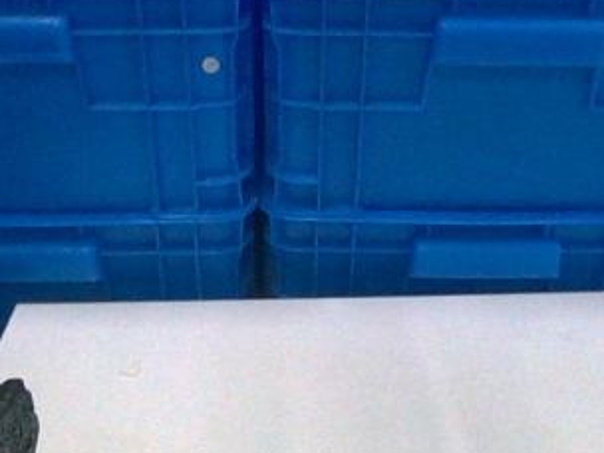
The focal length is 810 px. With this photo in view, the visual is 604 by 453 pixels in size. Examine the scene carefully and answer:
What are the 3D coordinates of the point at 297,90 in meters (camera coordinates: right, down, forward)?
(-0.003, -0.085, 0.504)

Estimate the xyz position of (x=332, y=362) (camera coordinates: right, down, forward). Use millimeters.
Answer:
(19, 84, 496)

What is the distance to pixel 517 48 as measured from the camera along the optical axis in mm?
473

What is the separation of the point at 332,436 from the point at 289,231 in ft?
0.524

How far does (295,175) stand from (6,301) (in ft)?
0.726

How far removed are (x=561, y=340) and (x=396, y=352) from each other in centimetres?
10.7

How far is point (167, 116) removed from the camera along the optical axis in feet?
1.644

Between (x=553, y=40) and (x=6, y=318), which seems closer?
(x=553, y=40)

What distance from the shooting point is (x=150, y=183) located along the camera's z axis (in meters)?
0.525

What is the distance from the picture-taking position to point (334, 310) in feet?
1.776

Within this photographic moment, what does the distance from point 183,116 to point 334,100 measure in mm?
95

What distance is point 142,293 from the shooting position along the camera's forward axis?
0.568m

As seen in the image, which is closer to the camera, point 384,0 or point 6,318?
point 384,0

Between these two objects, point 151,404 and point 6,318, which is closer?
point 151,404

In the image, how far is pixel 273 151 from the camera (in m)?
0.539

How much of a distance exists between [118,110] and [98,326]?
141mm

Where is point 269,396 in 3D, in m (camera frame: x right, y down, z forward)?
(-0.019, 0.099, 0.470)

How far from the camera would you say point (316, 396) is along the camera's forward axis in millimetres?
470

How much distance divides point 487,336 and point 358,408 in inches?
4.27

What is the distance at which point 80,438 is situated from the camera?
441mm

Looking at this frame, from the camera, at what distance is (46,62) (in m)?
0.463
